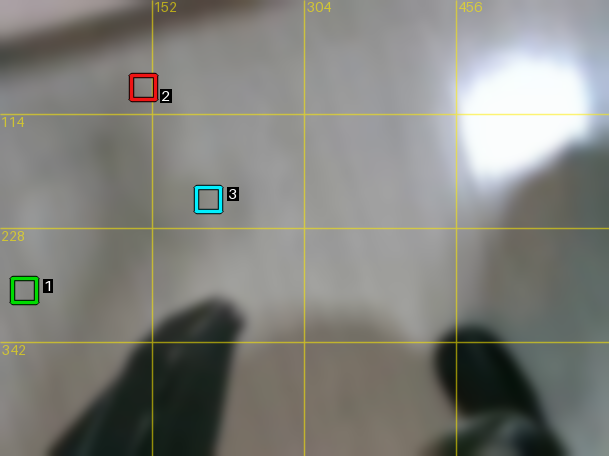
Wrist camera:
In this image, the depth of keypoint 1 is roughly 0.659 m.
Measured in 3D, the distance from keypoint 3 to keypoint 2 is 0.109 m.
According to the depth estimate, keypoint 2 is 0.626 m from the camera.
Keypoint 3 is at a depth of 0.634 m.
